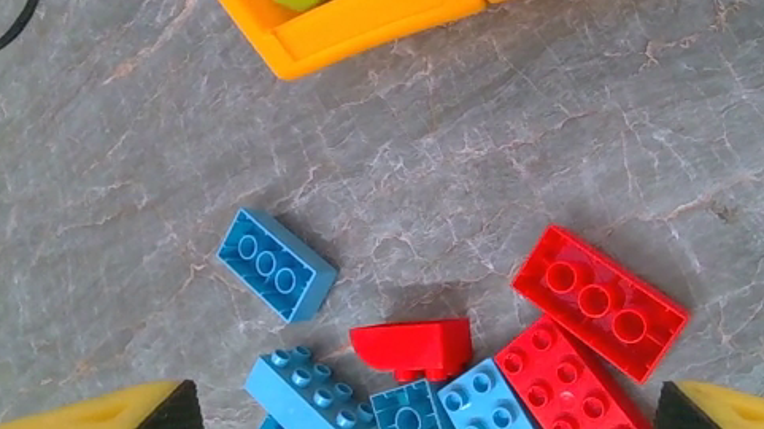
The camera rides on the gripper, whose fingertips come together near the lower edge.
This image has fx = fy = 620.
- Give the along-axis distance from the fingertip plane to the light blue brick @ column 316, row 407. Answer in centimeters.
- ~14.7 cm
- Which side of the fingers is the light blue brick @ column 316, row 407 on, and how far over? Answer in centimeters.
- 5.1 cm to the left
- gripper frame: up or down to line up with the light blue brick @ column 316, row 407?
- down
